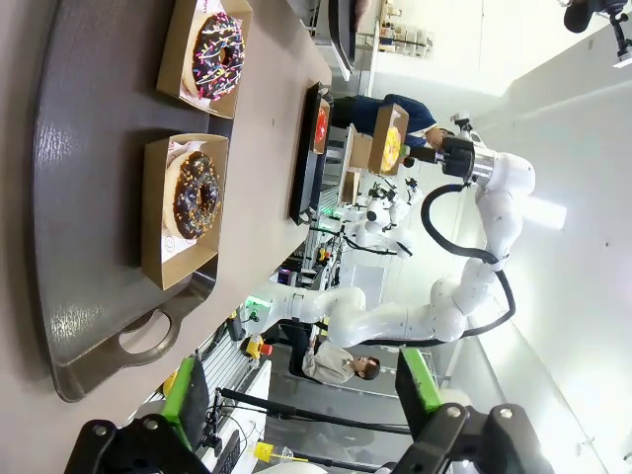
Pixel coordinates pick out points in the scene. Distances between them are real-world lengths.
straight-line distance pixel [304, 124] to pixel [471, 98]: 420 cm.
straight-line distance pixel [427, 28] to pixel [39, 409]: 495 cm.
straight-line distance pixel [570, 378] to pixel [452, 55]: 388 cm.
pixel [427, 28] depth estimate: 384 cm.
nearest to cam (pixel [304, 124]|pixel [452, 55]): Pixel [304, 124].
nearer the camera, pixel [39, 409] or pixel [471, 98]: Pixel [39, 409].
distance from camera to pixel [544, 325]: 255 cm.
